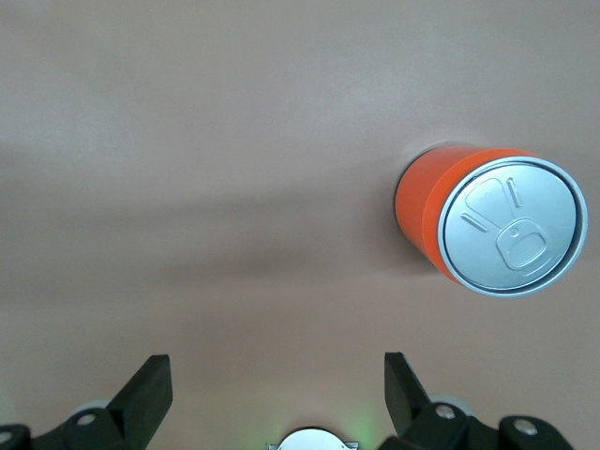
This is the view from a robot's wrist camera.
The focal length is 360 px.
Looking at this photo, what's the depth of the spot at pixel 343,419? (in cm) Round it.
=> 72 centimetres.
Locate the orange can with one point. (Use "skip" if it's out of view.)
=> 492,226
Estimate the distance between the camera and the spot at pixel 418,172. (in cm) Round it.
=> 53 centimetres.
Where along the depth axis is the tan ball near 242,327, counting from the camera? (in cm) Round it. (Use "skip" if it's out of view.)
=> skip
